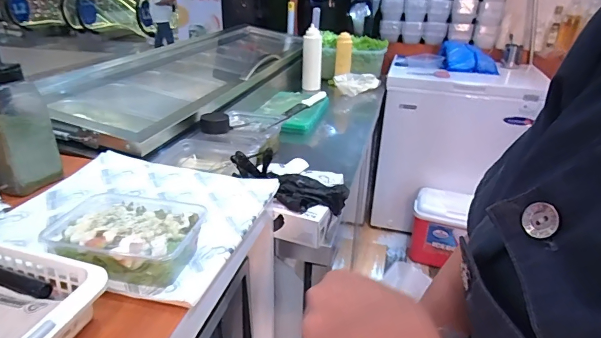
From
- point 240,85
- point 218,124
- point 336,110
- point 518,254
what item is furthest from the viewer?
point 336,110

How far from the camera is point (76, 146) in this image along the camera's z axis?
0.783 m

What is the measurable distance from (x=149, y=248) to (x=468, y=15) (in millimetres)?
2000

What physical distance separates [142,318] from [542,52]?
2132 mm

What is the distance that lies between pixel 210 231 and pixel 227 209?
63 millimetres

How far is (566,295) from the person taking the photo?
0.533 ft

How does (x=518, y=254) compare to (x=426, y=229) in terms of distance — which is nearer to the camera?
(x=518, y=254)

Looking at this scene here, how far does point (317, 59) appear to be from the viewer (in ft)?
5.202

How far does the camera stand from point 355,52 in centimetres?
166.3

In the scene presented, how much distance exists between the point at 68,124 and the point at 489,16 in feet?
6.267

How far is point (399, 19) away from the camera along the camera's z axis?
200.1cm

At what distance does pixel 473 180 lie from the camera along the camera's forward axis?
6.057 ft

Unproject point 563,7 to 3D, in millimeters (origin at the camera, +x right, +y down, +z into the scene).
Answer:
(1242, -762, 1842)

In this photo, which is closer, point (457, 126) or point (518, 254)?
point (518, 254)

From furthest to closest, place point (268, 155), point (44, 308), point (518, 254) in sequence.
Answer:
point (268, 155)
point (44, 308)
point (518, 254)

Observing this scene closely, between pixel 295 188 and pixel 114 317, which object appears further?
pixel 295 188

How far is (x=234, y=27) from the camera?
1885 mm

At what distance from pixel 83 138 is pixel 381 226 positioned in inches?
59.25

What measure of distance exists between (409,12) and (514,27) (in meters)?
0.507

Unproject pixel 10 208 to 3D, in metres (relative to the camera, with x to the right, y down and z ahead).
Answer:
(-0.427, 0.058, 0.574)

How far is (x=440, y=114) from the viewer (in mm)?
1726

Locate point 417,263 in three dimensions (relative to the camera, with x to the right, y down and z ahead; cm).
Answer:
(53.4, 42.9, 177.7)

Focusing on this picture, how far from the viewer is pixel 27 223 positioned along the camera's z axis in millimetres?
556
